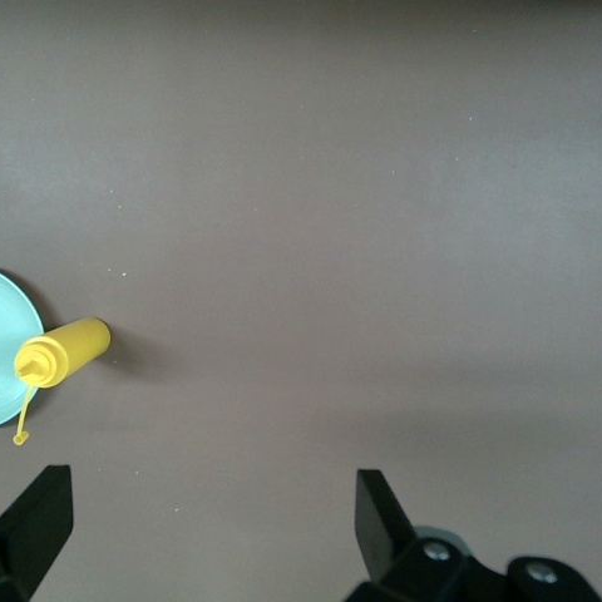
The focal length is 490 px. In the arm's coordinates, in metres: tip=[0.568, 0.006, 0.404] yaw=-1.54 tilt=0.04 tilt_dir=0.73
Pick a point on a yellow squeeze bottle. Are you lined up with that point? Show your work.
Yellow squeeze bottle: pixel (55, 354)
Going straight down, the gripper lands at: (247, 325)
Offset right in the picture ≈ -0.171 m
Offset up in the picture ≈ -0.008 m
Picture right, in the arm's axes = (cos(yaw), sin(yaw)) = (cos(-1.54), sin(-1.54)) = (0.031, -1.000)
Picture up, in the arm's axes = (-sin(yaw), cos(yaw)) = (1.000, 0.031)
Move = offset right · picture right + offset up · picture up = -0.171 · (0.031, -1.000) + (-0.008) · (1.000, 0.031) = (-0.013, 0.171) m
Goal = tip + move = (0.568, 0.006) + (-0.013, 0.171) = (0.555, 0.177) m
Length of the move = √((-0.013)² + 0.171²) = 0.171 m
Lined up (within 0.02 m)? 0.171 ≥ 0.02, so no
